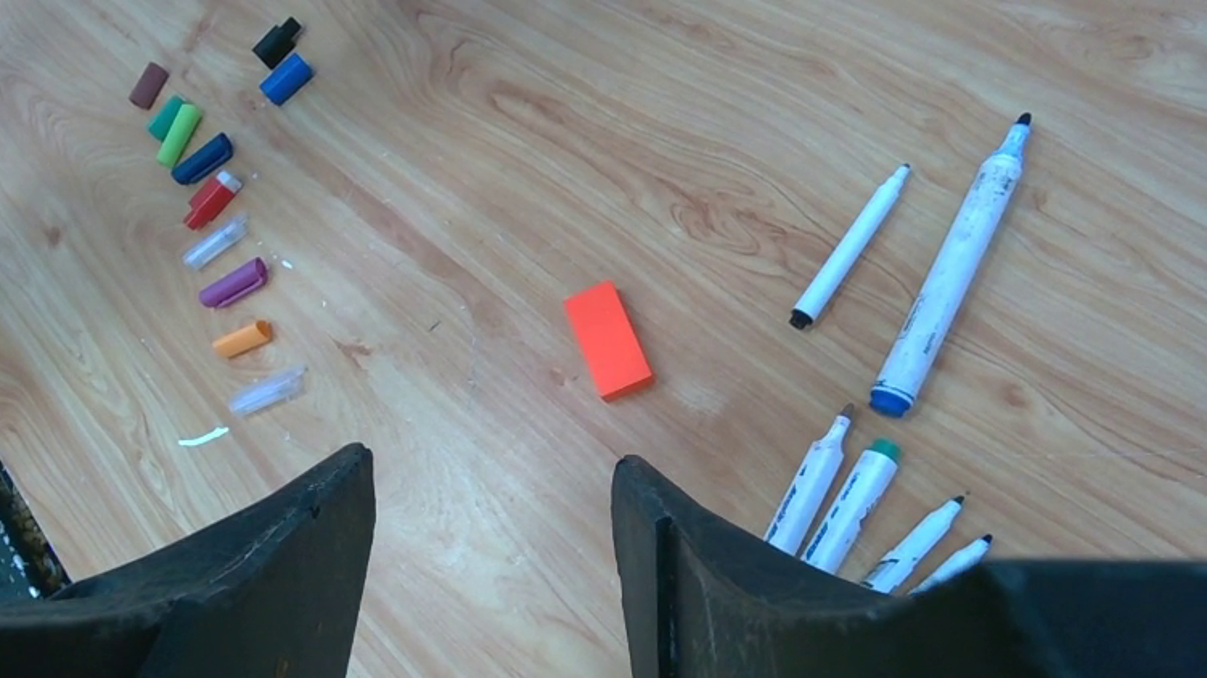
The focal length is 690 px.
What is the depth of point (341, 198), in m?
0.392
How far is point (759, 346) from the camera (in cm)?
29.7
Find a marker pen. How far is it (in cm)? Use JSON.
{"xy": [797, 510], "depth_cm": 26.7}
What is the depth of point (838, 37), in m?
0.324
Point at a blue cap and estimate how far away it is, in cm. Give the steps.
Pixel: (291, 73)
Edge pixels: (268, 98), (304, 61)
Span in the image = sqrt((304 - 268)^2 + (98 - 61)^2) = 52 px
Actual span ≈ 3.1 cm
Distance from the camera = focal length * actual span / span in the image = 690 * 3.1 / 52 = 41.1 cm
